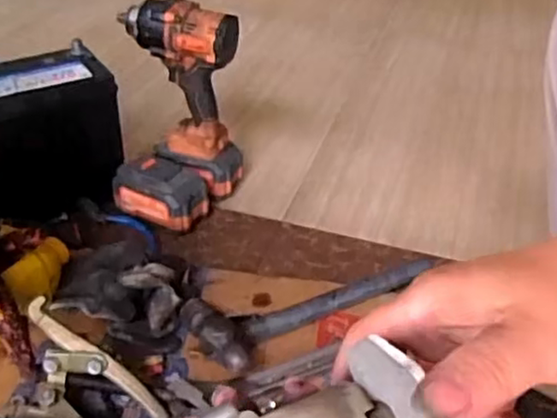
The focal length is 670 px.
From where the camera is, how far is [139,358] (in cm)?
76.1

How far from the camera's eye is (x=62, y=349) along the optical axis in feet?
2.223

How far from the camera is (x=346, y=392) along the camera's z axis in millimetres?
267

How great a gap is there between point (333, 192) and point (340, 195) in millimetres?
12

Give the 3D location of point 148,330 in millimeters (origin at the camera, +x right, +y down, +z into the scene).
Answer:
(-150, 140, 770)

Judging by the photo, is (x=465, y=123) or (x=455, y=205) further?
(x=465, y=123)

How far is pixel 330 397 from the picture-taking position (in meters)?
0.267

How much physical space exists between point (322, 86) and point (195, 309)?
71.9 centimetres

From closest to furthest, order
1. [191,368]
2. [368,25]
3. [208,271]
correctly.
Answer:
[191,368]
[208,271]
[368,25]

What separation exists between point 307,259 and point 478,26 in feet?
3.551

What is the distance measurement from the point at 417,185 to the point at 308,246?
25.2 centimetres

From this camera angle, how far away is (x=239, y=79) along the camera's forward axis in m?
1.350

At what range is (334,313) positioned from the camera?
2.670 ft

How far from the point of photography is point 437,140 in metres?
1.215

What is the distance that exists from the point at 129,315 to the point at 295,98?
67.3 centimetres

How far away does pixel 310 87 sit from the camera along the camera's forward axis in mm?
1361

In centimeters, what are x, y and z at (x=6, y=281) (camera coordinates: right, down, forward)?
(-30.0, 8.0, 72.8)

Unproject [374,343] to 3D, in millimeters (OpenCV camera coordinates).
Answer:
(38, 54, 270)

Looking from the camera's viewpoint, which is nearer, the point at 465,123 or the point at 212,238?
the point at 212,238

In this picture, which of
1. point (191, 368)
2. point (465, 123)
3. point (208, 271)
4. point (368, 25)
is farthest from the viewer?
point (368, 25)

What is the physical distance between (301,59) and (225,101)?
262mm

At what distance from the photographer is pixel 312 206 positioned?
1.021 meters
